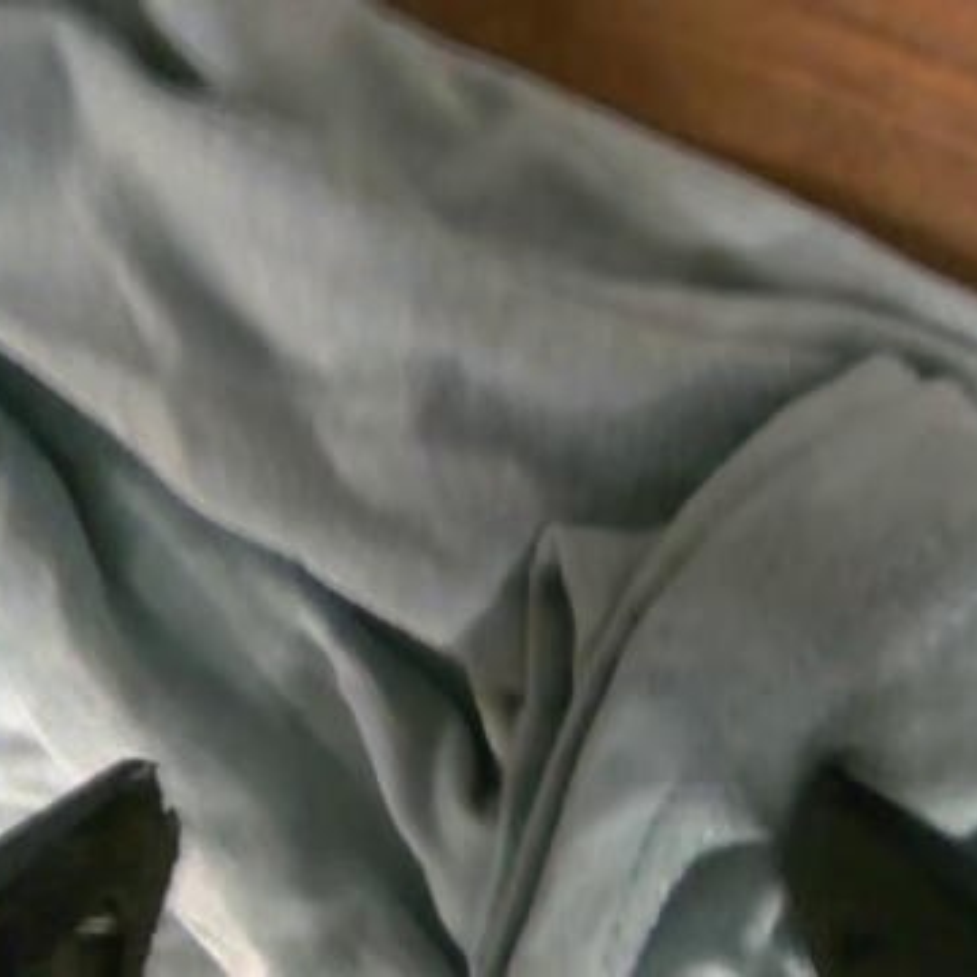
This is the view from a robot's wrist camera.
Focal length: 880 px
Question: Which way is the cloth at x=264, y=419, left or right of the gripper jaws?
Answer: Left.

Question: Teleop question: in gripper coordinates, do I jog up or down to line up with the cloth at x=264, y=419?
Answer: Up.

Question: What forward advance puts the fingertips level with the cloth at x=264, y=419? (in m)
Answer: About 0.017 meters.

